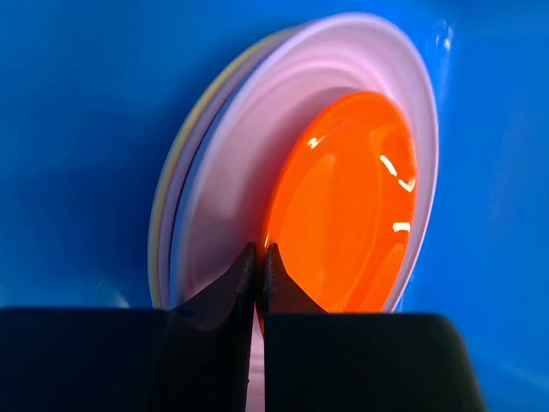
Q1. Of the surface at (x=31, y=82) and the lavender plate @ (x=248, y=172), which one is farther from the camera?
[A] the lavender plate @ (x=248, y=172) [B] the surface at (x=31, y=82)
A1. [A] the lavender plate @ (x=248, y=172)

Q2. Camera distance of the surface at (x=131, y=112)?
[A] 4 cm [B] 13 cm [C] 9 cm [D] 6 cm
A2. [B] 13 cm

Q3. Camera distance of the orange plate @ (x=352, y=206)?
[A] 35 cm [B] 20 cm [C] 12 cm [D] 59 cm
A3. [B] 20 cm

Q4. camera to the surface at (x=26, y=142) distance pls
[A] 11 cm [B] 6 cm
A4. [A] 11 cm

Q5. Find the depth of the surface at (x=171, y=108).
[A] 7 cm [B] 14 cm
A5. [B] 14 cm

